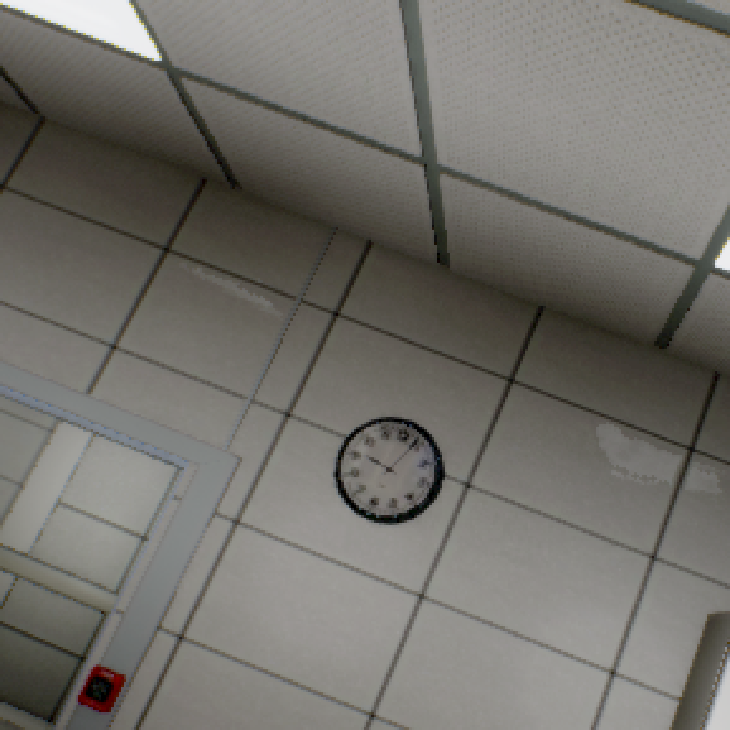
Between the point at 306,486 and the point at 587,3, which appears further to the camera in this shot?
the point at 306,486

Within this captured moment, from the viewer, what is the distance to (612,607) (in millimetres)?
3024

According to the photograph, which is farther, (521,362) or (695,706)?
(521,362)

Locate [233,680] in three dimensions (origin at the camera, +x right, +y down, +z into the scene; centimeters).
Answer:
(-49, 124, 318)

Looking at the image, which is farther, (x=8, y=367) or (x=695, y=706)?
(x=8, y=367)

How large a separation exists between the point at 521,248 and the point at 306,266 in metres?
1.04

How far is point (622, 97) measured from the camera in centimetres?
210

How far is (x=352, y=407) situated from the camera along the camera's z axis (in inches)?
137

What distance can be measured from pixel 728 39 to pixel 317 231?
2250 mm

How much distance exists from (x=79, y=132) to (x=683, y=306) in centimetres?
284

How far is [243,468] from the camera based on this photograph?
3.46m

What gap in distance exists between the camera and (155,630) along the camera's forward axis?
10.8 feet

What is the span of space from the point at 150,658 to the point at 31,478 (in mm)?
4189

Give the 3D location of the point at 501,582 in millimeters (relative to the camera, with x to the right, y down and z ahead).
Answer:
(557, 878, 3131)

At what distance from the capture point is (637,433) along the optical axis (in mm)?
3241

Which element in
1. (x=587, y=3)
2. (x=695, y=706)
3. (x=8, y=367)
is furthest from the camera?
(x=8, y=367)

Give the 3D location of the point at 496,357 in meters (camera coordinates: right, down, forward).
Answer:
(0.58, -0.02, 3.45)

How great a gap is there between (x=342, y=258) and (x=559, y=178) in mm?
1351

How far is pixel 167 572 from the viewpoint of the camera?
3347 mm

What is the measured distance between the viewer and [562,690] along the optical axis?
9.69ft

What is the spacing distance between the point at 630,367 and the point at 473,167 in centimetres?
117

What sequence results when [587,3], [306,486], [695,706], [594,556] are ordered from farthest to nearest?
[306,486], [594,556], [695,706], [587,3]

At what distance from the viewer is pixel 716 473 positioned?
3.13 meters
